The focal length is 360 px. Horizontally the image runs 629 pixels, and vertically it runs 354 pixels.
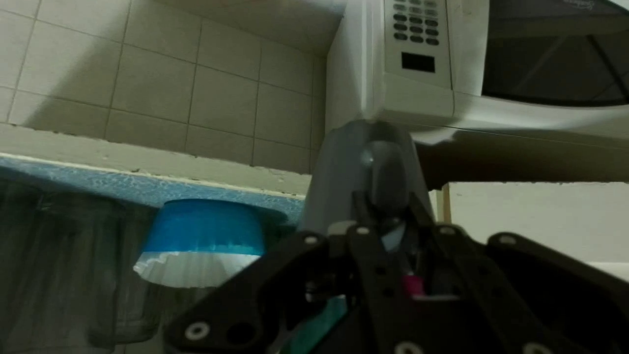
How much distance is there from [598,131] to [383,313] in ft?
1.492

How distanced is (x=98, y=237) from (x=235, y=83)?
368 mm

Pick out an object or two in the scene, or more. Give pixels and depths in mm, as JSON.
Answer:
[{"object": "bowl", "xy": [212, 221], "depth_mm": 321}]

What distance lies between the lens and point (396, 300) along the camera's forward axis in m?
0.086

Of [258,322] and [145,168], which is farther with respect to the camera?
[145,168]

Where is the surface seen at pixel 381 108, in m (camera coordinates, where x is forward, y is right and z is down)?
(0.369, 0.066, -0.072)

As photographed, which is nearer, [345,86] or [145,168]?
[145,168]

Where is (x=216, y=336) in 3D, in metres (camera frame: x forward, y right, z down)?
(0.081, -0.023, 0.036)

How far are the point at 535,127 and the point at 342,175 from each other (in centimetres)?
32.2

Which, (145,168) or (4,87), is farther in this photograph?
(4,87)

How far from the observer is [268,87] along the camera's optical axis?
0.648m

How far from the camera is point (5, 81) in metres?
0.472

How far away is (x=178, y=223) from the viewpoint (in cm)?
31.8

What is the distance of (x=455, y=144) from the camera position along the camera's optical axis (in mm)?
441

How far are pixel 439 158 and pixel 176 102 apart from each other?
404 millimetres

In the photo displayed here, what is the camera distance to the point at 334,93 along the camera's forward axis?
58.8cm

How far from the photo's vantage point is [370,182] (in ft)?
0.539

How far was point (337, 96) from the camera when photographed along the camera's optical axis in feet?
1.837
